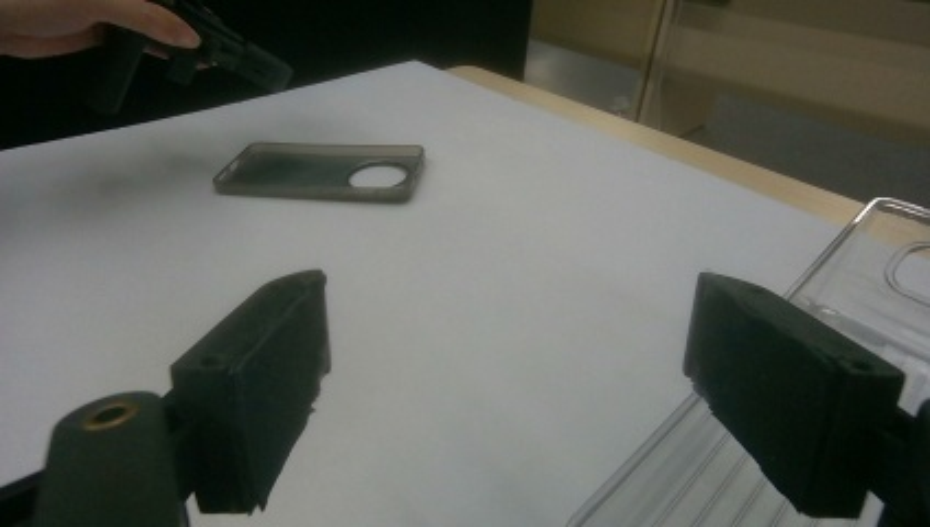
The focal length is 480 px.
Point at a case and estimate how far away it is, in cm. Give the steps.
Pixel: (321, 174)
Endpoints: (222, 170), (420, 175)
Apparent span = sqrt((420 - 222)^2 + (175 - 170)^2) = 198 px
Physical span: about 17.0 cm
Depth = focal length * physical span / apparent span = 480 * 17.0 / 198 = 41.2 cm
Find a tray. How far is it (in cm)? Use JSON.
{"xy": [878, 330], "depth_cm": 27.0}
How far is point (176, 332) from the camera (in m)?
0.267
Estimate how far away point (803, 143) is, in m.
2.073
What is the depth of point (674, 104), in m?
1.866
